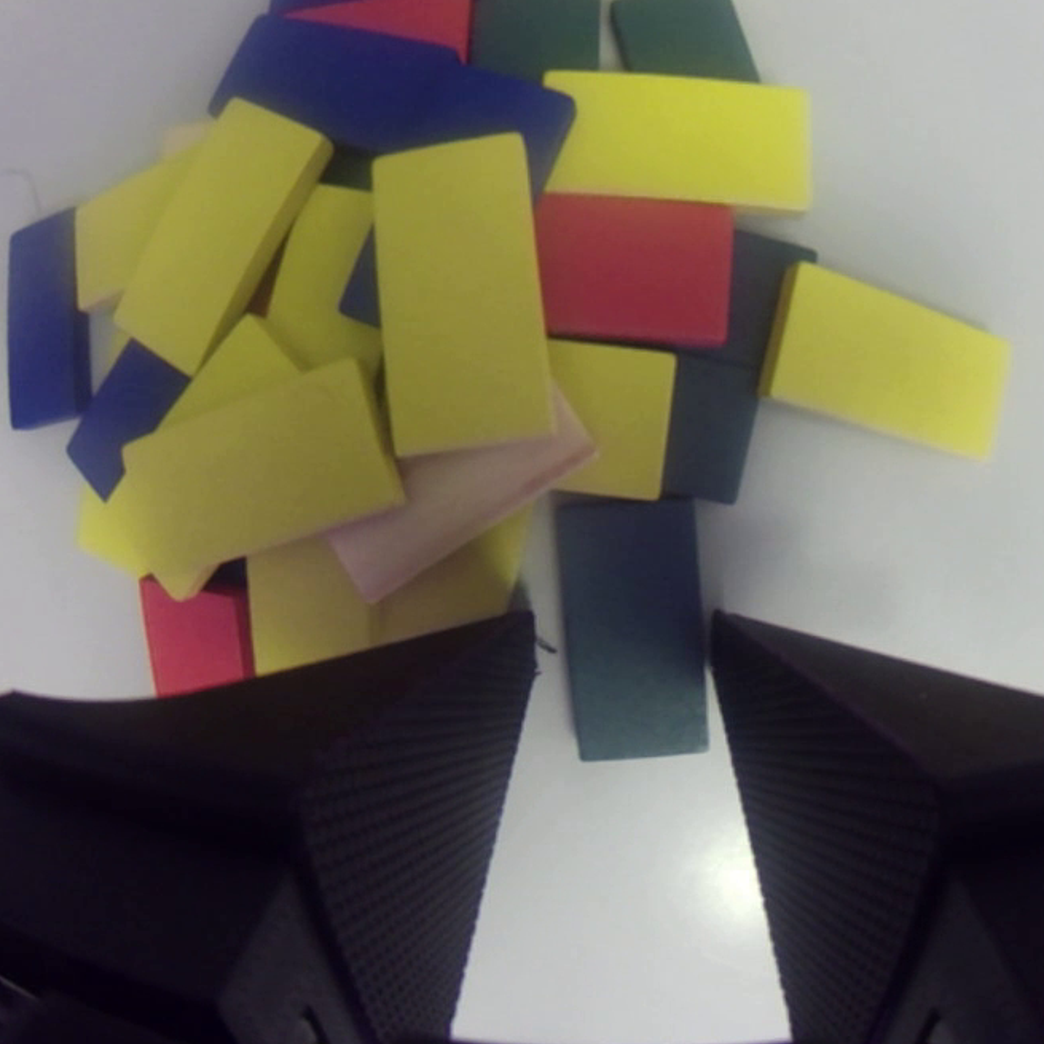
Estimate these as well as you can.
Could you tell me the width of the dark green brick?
roughly 0.023 m
